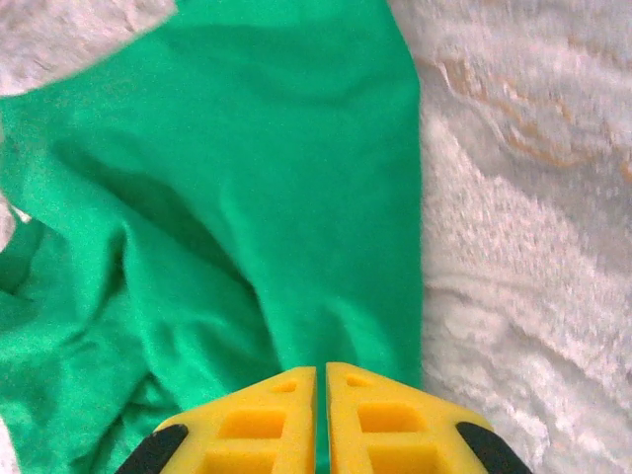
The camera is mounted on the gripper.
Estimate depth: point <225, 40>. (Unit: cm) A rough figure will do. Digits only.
25
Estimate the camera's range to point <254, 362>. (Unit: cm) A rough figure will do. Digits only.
18
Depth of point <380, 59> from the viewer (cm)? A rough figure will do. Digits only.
20
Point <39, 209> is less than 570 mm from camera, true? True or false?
True.
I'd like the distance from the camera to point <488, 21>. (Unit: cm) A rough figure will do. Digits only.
19
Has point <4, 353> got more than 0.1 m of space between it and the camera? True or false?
True.
